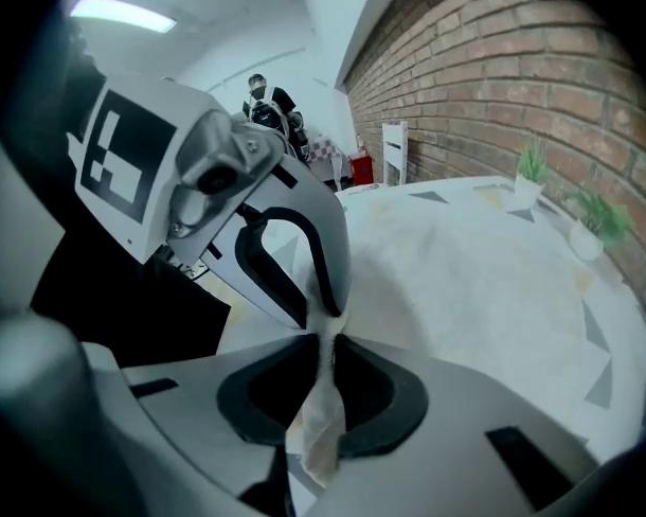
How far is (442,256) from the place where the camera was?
0.150 meters

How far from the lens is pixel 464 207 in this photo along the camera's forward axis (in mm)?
199

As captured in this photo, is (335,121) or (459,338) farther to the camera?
(335,121)

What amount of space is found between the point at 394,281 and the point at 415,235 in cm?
7.8

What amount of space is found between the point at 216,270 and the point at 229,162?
0.274 feet

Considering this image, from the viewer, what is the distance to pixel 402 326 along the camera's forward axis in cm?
11.4

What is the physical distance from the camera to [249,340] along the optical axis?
0.452 feet

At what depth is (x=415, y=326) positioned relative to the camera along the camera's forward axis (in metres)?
0.111

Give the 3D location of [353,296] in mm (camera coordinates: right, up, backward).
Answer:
(29, -36, -148)

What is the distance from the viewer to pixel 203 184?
7.3cm

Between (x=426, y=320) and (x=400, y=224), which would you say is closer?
(x=426, y=320)

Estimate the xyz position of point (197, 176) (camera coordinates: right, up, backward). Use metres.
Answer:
(-0.065, 0.043, -0.066)

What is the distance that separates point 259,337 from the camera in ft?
0.453

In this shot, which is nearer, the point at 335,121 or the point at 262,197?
the point at 262,197

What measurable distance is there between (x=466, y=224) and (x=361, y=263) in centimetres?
16.3

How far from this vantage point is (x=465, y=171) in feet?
1.267

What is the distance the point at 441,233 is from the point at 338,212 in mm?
154
